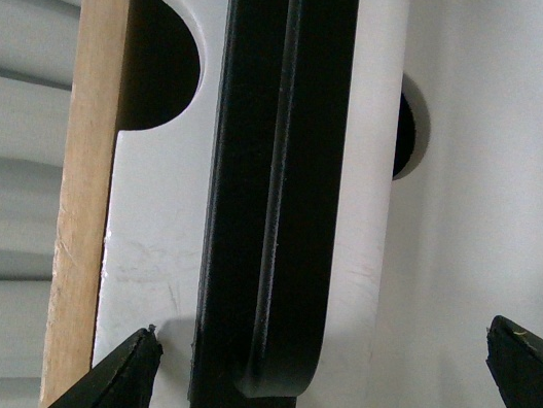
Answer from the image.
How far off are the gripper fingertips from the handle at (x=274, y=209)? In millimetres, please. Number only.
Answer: 30
